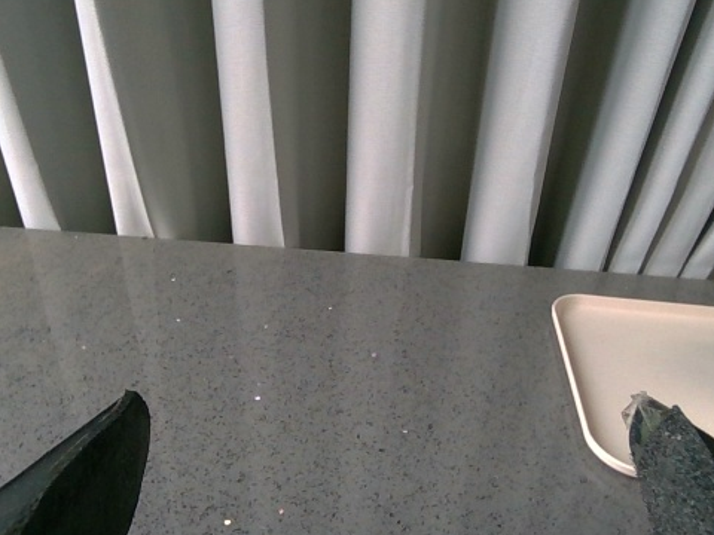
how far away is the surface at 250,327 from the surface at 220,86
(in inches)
9.5 inches

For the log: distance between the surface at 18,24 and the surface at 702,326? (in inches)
28.3 inches

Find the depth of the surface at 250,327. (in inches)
21.1 inches

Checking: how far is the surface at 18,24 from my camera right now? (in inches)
22.4 inches

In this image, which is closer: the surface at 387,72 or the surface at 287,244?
the surface at 387,72

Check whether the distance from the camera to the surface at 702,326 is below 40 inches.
yes

